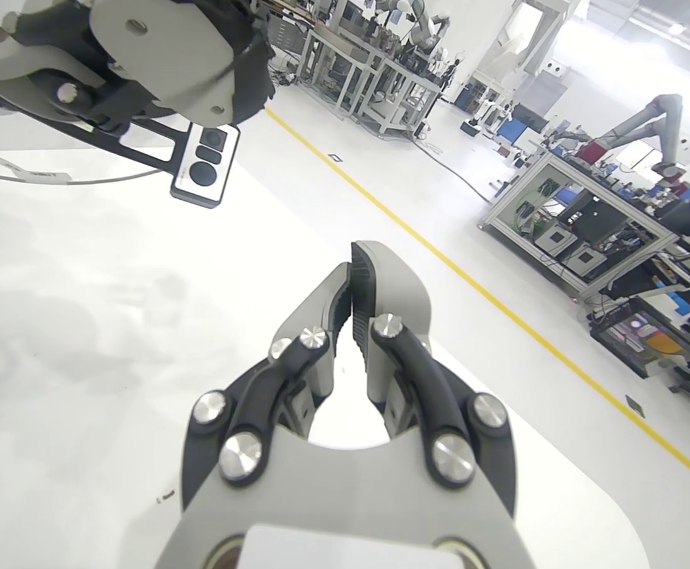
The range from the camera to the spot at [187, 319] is 1.1 feet.
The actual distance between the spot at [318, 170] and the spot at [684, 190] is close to 10.6 feet.
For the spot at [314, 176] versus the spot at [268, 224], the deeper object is the spot at [314, 176].
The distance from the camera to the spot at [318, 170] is 7.3 feet.
